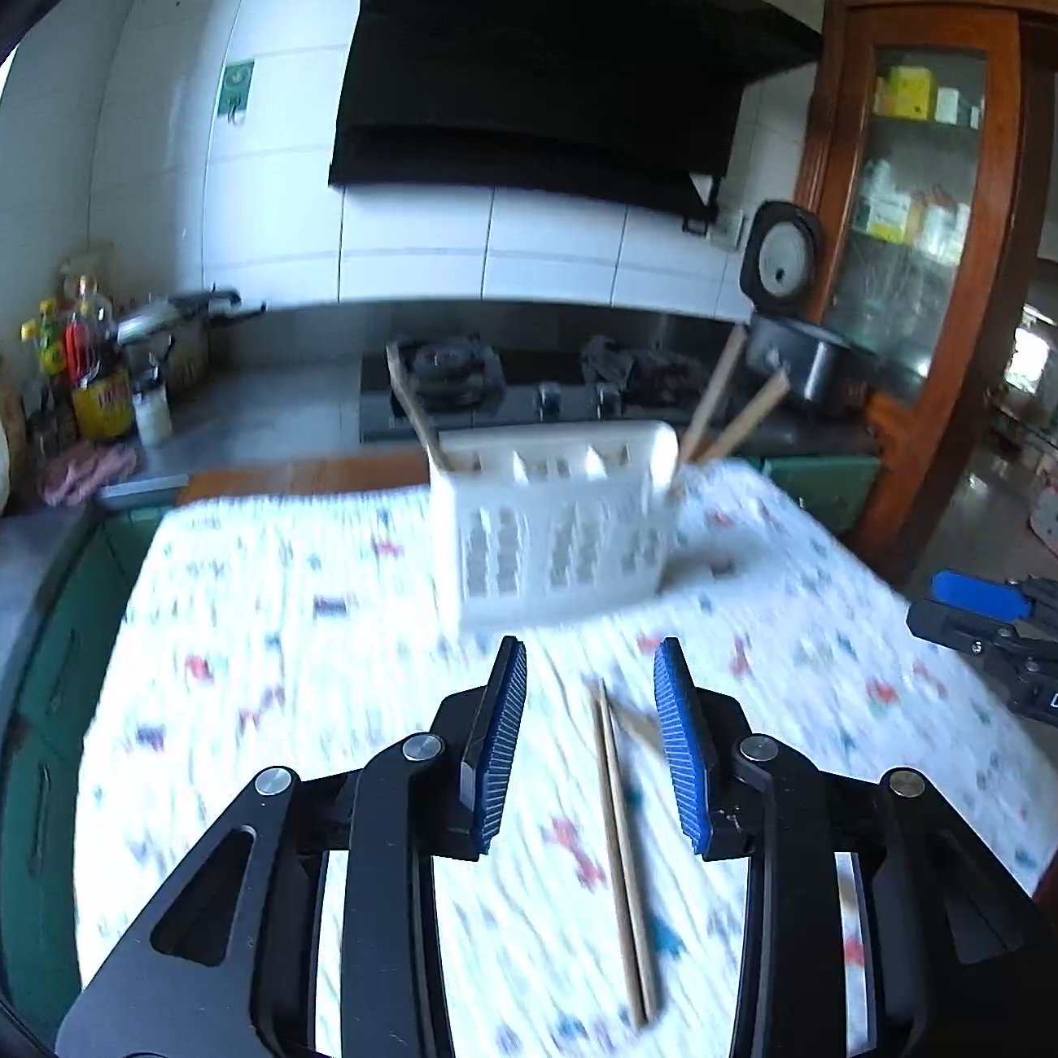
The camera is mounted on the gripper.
Measured from the camera, the farther of the wood handle @ (438, 461) and the white compartmented holder is the white compartmented holder.
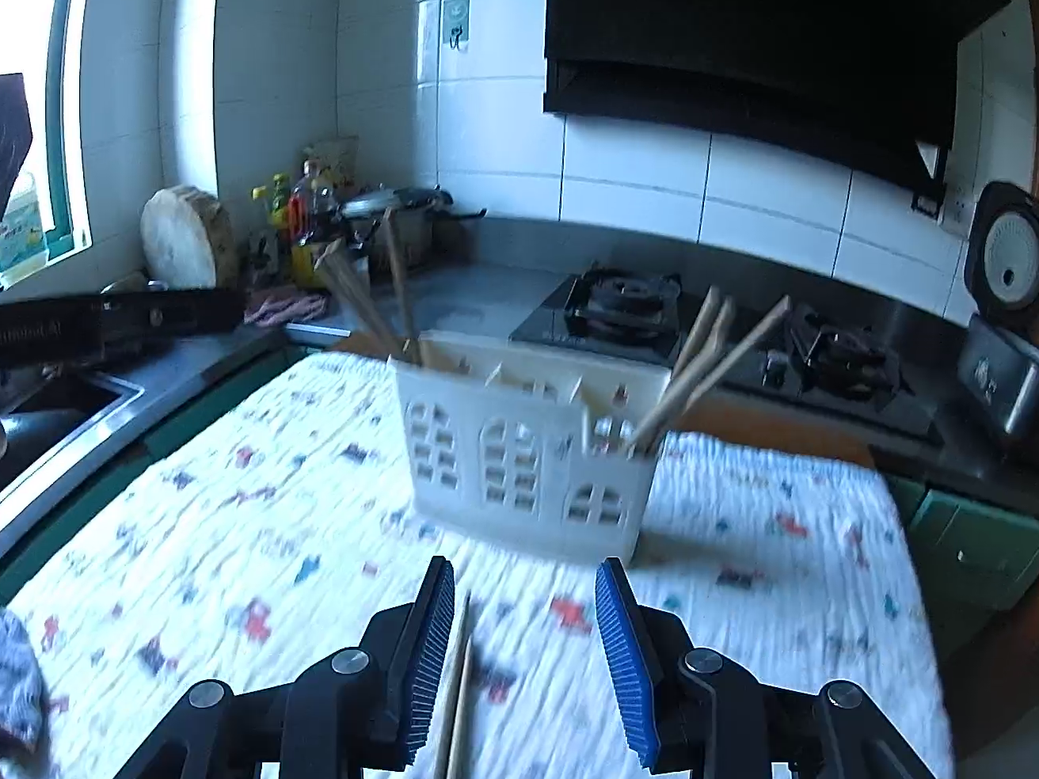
Measured from the camera, the farther of the stove @ (814, 362) and the white utensil holder is the stove.
